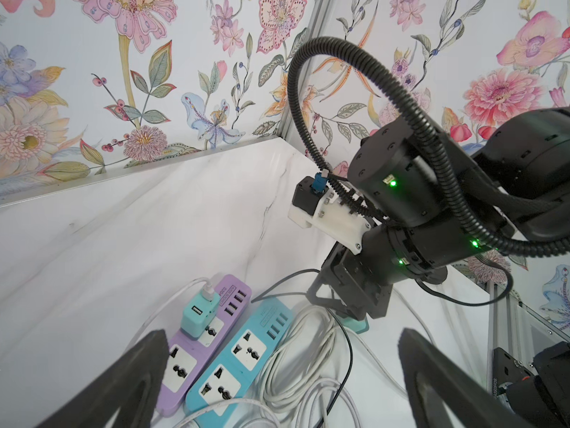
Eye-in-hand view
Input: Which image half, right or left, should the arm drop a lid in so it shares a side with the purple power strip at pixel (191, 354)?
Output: left
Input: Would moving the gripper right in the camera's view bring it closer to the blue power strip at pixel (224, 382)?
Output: no
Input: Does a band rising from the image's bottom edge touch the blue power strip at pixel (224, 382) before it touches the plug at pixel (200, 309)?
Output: yes
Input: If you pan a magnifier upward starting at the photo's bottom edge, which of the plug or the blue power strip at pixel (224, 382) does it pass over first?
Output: the blue power strip
